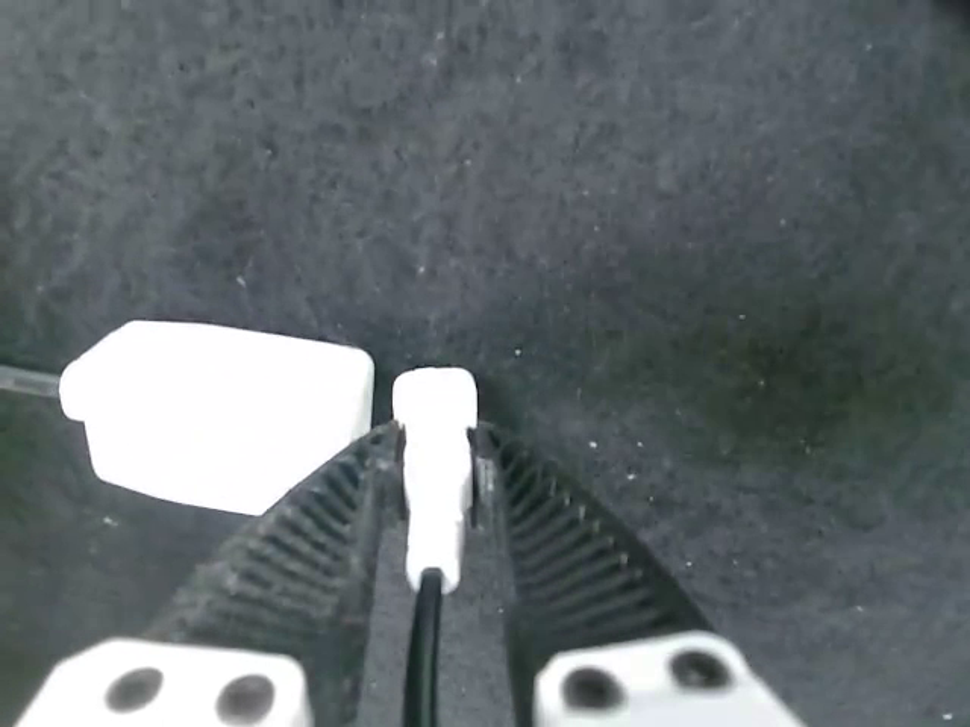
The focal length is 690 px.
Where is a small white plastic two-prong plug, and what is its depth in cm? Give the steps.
Position in the image: (435, 400)
Edges: (434, 368), (434, 567)
Size in the image = 567 - 368 = 199 px
Physical size ~ 3.5 cm
Depth = focal length * physical size / size in the image = 690 * 3.5 / 199 = 12.1 cm
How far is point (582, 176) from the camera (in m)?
0.11
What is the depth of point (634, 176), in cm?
11.2
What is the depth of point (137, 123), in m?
0.11
